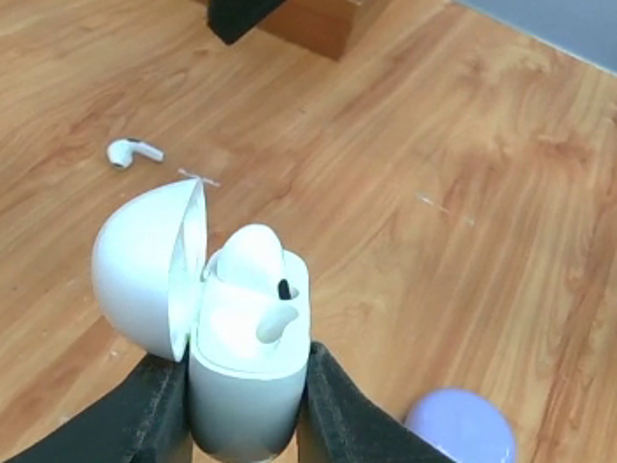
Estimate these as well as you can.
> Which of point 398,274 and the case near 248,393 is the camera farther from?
That would be point 398,274.
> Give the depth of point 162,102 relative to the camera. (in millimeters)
443 millimeters or so.
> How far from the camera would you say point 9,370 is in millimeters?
About 284 millimeters.
